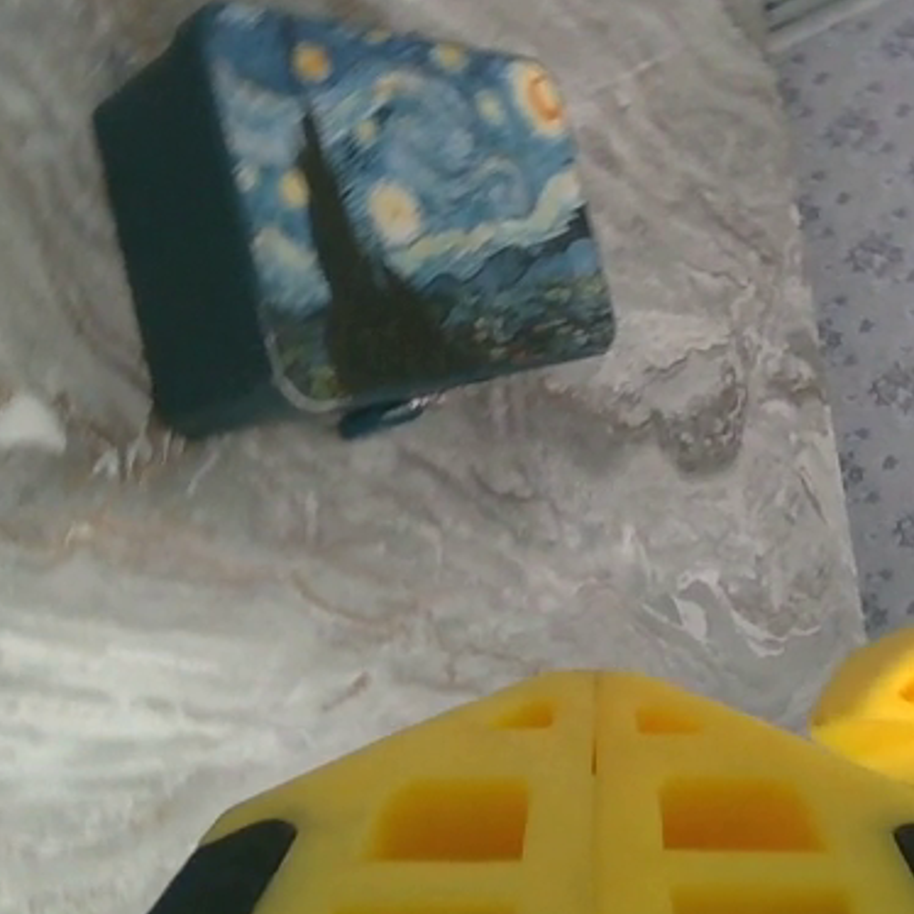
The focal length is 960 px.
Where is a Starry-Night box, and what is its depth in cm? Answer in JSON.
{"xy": [360, 218], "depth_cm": 31.5}
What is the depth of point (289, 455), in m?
0.361
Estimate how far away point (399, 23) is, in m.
0.463
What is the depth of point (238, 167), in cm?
28.2
